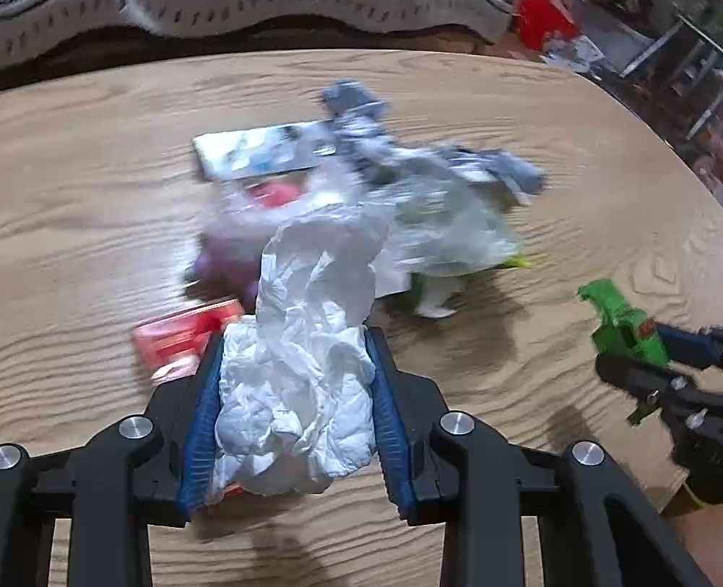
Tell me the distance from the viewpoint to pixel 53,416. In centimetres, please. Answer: 17.7 centimetres
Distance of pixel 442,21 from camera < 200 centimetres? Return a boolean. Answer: true
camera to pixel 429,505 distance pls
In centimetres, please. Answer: 7.3 centimetres
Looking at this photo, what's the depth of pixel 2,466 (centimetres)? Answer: 5.7 centimetres
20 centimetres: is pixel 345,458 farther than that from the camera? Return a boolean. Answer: false
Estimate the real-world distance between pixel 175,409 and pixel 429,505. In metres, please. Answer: 0.054 metres
